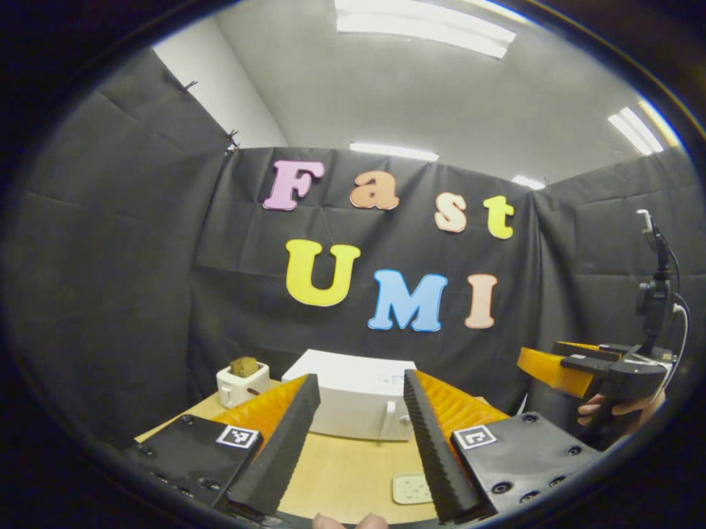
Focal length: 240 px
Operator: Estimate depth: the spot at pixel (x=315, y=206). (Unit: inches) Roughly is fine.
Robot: Roughly 46 inches
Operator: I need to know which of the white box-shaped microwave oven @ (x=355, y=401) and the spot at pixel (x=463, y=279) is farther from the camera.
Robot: The spot at pixel (x=463, y=279)
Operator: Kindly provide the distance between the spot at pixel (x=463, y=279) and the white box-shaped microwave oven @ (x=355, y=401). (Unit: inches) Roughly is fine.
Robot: Roughly 35 inches
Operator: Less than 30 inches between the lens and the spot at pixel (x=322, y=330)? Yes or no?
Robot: No
